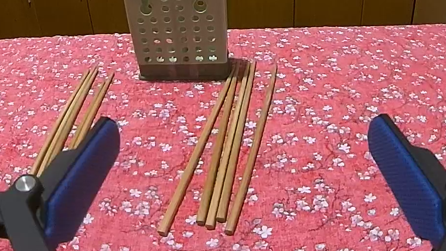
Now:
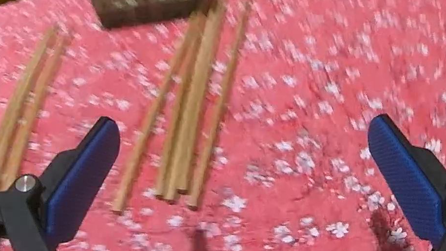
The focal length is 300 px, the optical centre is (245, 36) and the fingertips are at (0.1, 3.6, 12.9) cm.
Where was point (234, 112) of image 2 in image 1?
[263, 162]
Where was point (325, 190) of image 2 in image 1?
[336, 224]
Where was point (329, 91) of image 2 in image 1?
[341, 149]
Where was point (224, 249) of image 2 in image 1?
out of view
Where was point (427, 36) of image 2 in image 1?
[426, 107]
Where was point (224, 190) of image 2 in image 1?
[255, 220]
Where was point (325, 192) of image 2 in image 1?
[336, 226]
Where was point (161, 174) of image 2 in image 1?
[201, 206]
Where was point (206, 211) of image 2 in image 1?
[240, 236]
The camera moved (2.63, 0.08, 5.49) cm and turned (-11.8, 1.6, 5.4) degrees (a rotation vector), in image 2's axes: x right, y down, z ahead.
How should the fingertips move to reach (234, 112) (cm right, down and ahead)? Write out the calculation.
In image 1: (263, 162)
Lens distortion: too large to triangulate
Depth: about 22.9 cm
Right of the camera: about -0.9 cm
Down from the camera: about 6.0 cm
Offset = (right, down, depth) - fingertips = (-0.9, 6.0, 22.9) - (0.1, 3.6, 12.9) = (-1.0, 2.4, 10.0) cm
Between the fingers? no
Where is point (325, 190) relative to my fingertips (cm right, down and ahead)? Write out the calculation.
In image 1: (336, 224)
Lens distortion: too large to triangulate
Depth: about 16.7 cm
Right of the camera: about 5.1 cm
Down from the camera: about 9.8 cm
Offset = (right, down, depth) - fingertips = (5.1, 9.8, 16.7) - (0.1, 3.6, 12.9) = (5.0, 6.2, 3.8) cm
Between the fingers? no
